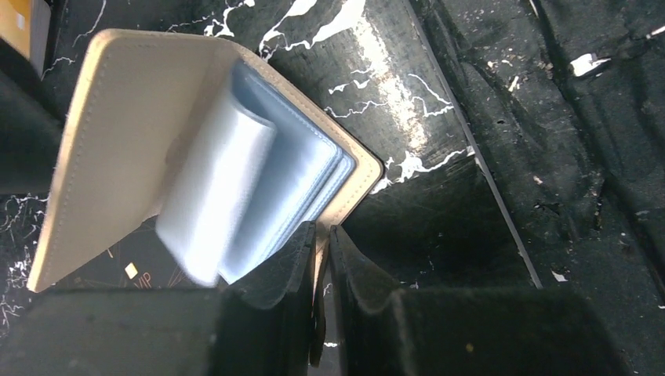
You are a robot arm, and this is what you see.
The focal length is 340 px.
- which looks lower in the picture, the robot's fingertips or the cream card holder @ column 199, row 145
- the robot's fingertips
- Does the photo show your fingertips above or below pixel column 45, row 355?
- above
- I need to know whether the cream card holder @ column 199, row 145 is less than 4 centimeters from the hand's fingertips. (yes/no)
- no
